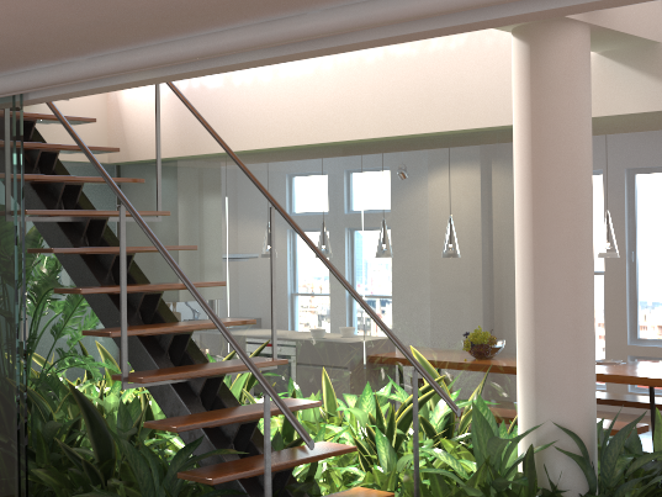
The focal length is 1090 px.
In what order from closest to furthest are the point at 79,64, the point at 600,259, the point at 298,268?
the point at 79,64 → the point at 298,268 → the point at 600,259

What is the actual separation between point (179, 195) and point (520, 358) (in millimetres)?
3639

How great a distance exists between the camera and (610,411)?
10.4m

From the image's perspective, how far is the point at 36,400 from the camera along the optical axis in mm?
5370

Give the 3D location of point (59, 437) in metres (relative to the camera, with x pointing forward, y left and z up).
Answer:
(5.32, 1.30, -0.90)

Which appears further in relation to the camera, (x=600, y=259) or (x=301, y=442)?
(x=600, y=259)

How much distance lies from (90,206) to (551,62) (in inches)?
90.2

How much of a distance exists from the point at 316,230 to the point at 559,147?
98.5 inches

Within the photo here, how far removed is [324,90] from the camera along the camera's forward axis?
639 cm

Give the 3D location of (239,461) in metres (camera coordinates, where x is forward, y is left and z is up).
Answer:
(4.23, 0.35, -0.82)

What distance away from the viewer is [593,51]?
16.8 feet

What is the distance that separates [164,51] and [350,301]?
318cm

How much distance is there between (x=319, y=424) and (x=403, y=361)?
93 centimetres

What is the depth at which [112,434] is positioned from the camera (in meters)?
4.19

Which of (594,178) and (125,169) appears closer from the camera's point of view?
(125,169)

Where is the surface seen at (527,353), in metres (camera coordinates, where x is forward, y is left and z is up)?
(4.48, -0.81, -0.43)

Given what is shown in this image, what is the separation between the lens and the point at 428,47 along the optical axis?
585cm

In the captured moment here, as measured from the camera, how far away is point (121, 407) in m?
5.21

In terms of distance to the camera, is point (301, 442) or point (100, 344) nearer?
point (301, 442)

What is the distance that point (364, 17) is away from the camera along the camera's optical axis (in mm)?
2926

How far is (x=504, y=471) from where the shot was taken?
4.71m

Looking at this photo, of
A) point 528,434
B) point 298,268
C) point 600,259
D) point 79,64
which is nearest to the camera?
point 79,64

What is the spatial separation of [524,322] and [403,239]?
5.81 feet
